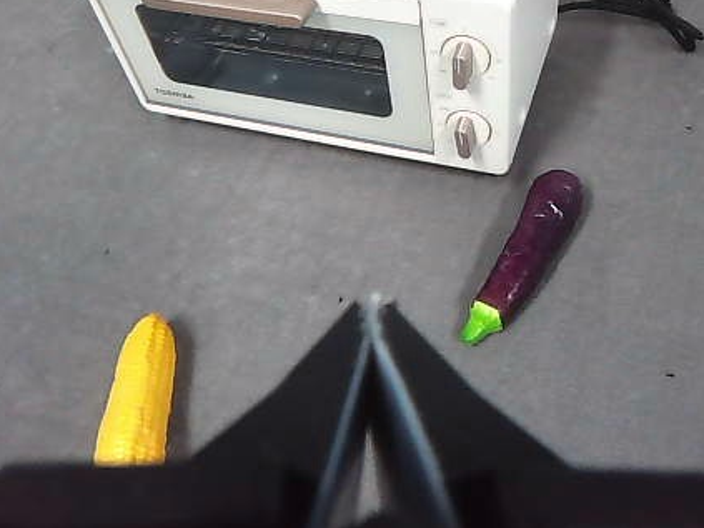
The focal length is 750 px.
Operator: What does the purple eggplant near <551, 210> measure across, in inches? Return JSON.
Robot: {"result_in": 1.4}
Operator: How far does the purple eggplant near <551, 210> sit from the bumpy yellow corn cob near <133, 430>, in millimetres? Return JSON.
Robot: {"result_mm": 339}
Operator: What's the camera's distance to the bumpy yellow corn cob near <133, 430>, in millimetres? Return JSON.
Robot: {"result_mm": 500}
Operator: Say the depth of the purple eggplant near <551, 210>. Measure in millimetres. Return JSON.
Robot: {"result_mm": 582}
